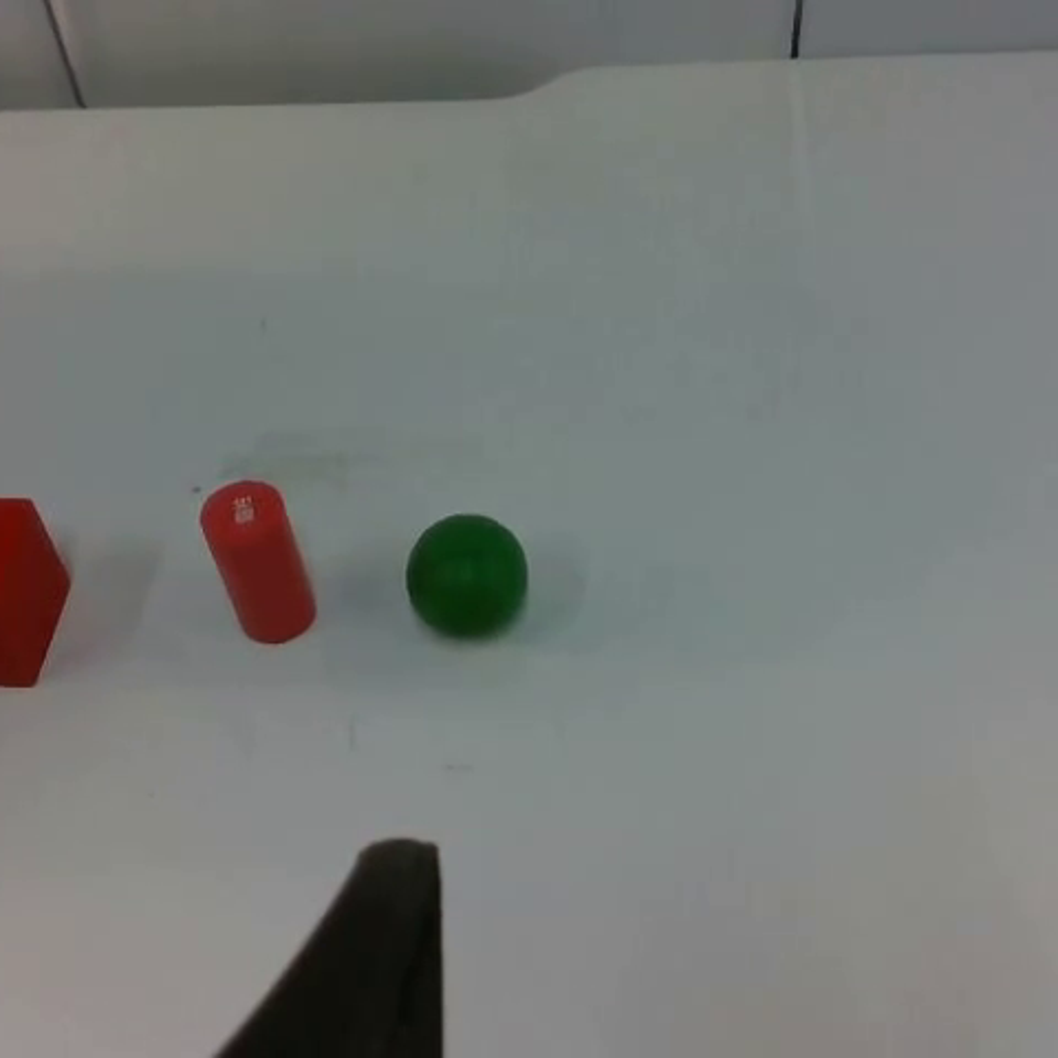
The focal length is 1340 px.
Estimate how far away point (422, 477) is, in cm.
53.7
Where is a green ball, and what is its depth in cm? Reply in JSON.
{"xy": [466, 571], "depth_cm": 46.0}
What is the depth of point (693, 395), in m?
0.557
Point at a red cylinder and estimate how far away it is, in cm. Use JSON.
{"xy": [245, 523], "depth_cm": 44.8}
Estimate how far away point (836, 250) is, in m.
0.611
